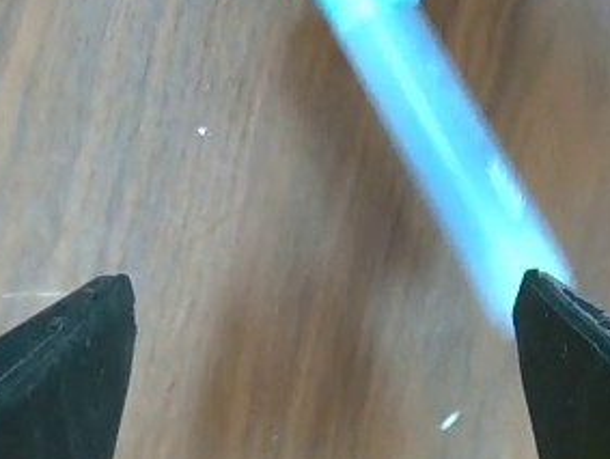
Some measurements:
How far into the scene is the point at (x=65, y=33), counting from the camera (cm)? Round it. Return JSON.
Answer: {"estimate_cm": 25}
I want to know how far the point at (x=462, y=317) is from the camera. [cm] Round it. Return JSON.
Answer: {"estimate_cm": 25}
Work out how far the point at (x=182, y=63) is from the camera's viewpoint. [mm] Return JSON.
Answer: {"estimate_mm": 249}
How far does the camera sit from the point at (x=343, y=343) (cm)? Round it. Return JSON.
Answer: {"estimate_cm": 25}
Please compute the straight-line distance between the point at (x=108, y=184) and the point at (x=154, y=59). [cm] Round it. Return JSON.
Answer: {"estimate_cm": 4}
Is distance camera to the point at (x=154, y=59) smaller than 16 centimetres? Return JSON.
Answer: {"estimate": false}
